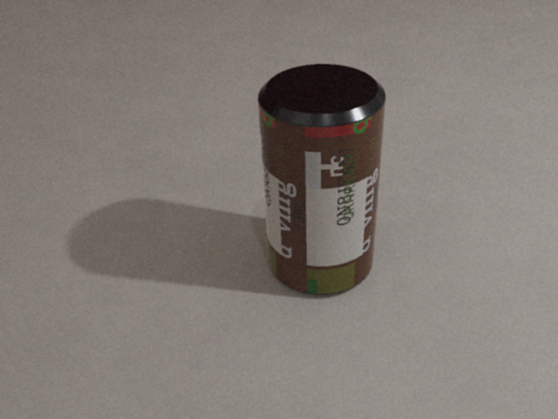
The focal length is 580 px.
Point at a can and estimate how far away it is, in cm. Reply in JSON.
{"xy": [321, 175], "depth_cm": 29.4}
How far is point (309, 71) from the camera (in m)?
0.316
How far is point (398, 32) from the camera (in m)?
0.678
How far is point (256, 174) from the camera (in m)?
0.458
